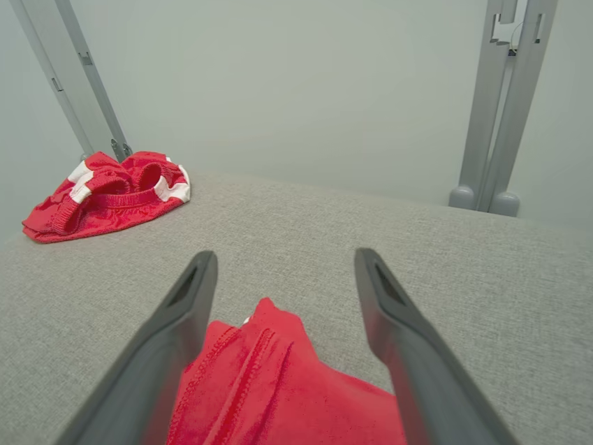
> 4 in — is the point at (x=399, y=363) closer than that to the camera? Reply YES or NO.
YES.
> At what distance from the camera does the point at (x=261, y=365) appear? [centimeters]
16.6 cm.
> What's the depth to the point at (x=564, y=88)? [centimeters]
48.4 cm.
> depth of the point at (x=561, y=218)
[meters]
0.570 m.
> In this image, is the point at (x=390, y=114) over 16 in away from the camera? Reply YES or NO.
YES.
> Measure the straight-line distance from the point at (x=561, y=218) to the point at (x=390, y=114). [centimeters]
32.0 cm.
